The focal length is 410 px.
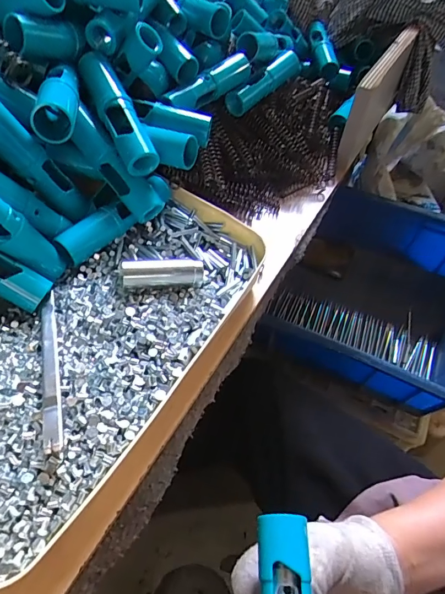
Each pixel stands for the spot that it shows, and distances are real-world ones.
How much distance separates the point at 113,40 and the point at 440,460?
0.978 metres

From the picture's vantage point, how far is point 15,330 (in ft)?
1.028

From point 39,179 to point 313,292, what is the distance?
1.805ft

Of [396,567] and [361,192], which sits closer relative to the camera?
[396,567]

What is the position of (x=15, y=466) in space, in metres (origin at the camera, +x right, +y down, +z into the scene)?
(-0.124, 0.102, 0.247)

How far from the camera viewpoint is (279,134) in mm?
491

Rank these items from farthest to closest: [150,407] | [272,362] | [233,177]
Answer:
[272,362]
[233,177]
[150,407]

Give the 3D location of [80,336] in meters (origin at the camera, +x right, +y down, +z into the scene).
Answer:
(-0.107, 0.030, 0.310)

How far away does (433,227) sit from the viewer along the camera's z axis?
674 mm

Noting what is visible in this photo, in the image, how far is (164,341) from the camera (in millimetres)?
318

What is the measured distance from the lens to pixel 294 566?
221mm

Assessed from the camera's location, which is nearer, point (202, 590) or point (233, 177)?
point (233, 177)

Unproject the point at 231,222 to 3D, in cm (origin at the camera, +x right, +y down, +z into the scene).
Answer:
(0.8, -7.2, 40.2)

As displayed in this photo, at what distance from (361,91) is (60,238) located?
364 millimetres

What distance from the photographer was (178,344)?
31.7cm

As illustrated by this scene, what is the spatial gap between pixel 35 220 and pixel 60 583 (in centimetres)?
26.2

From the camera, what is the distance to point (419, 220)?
666 mm

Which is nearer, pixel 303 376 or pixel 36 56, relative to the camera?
pixel 36 56

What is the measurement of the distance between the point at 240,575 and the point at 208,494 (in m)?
0.582

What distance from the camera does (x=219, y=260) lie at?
1.288 ft

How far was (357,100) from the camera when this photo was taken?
0.469 metres

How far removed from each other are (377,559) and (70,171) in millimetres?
406

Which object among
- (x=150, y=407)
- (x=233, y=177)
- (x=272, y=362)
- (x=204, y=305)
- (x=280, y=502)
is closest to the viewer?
(x=150, y=407)
